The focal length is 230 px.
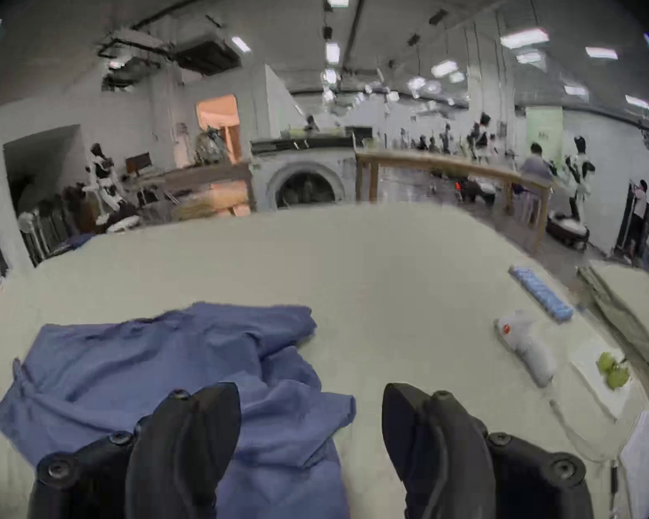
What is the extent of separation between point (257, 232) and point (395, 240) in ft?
1.265

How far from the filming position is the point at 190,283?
43.1 centimetres

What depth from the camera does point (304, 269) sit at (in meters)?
0.464

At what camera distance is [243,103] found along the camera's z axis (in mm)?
5027

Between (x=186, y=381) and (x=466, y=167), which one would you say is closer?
(x=186, y=381)

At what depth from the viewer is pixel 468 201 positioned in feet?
11.343

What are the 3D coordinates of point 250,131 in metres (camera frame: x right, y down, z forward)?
(-1.889, -3.419, 5.424)

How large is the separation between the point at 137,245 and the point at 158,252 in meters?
0.192

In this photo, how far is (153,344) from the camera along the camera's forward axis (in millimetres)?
263

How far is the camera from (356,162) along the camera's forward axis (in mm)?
1265

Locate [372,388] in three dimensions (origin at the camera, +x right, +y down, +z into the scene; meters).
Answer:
(0.056, 0.143, 0.232)

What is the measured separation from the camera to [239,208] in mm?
1596

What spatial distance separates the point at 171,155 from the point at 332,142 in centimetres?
565.4

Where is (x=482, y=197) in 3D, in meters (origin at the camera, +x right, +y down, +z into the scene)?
(2.693, -1.103, 3.356)

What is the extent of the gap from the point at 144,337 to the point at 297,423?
0.267 metres

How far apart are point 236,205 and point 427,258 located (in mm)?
1427

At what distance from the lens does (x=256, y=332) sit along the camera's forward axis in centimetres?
24.2

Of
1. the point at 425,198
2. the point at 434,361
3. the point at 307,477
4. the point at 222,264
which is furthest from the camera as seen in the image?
the point at 425,198

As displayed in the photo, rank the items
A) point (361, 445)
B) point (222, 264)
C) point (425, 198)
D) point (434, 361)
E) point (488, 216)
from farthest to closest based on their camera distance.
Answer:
point (425, 198), point (488, 216), point (222, 264), point (434, 361), point (361, 445)

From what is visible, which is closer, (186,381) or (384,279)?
(186,381)

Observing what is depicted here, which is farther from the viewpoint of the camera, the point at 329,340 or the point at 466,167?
the point at 466,167

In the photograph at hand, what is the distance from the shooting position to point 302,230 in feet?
2.146

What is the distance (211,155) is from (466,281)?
1612 millimetres
